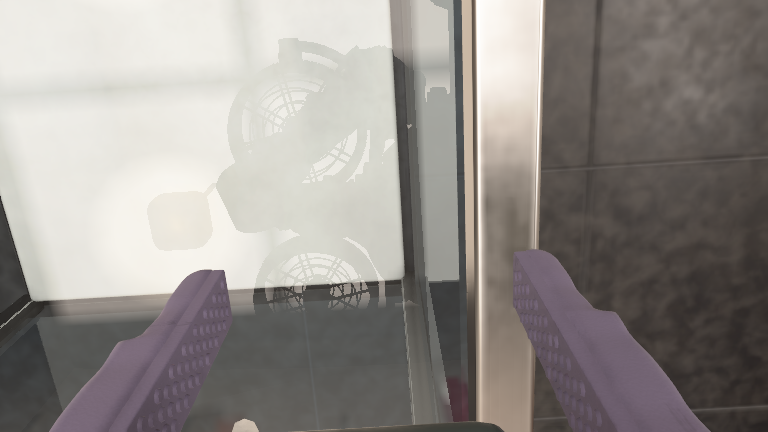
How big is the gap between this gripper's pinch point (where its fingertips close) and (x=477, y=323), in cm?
9.9

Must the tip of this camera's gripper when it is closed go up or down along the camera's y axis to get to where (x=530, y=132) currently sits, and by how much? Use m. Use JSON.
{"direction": "up", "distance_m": 0.052}

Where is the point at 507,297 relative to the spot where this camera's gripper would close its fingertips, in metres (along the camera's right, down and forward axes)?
(0.056, 0.014, 0.079)

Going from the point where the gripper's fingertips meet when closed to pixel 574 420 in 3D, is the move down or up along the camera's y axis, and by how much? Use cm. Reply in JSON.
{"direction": "down", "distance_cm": 2.0}

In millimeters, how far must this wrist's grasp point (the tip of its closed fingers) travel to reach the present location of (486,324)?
100

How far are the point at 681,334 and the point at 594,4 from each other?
2.418ft

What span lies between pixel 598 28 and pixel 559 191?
0.32m

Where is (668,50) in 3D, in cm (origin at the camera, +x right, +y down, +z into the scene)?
(52.8, -30.7, 108.4)

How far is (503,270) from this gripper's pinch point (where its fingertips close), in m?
0.09

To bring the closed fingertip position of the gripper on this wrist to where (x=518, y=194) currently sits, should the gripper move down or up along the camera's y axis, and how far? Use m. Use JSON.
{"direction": "up", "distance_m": 0.029}

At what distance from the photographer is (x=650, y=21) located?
3.500 ft

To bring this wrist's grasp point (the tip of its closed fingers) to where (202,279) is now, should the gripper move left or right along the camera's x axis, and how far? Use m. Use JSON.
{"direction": "left", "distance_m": 0.045}

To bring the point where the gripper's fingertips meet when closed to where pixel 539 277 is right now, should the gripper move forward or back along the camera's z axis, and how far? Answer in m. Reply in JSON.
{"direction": "back", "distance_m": 0.021}

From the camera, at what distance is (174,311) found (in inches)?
5.54

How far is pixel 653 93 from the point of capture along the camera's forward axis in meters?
1.11

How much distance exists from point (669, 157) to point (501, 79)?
1.07 meters

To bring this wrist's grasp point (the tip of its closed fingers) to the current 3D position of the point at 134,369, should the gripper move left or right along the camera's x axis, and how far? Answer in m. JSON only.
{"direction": "left", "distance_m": 0.046}

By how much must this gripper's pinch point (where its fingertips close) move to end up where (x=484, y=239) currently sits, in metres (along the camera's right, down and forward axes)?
(0.045, -0.011, 0.070)

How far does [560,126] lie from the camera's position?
44.51 inches

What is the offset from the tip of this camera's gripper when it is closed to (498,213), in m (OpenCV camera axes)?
(0.050, -0.021, 0.067)
